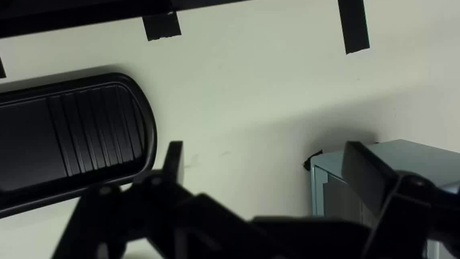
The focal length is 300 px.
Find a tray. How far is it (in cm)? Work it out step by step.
Pixel: (52, 137)
Opposite edges: (38, 86), (59, 201)
Apparent size = sqrt((59 - 38)^2 + (201 - 86)^2) = 117 px
Real size ≈ 15.5 cm
Distance = focal length * real size / apparent size = 300 * 15.5 / 117 = 39.7 cm
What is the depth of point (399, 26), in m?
0.524
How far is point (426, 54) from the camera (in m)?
0.549
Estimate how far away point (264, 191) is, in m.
0.499
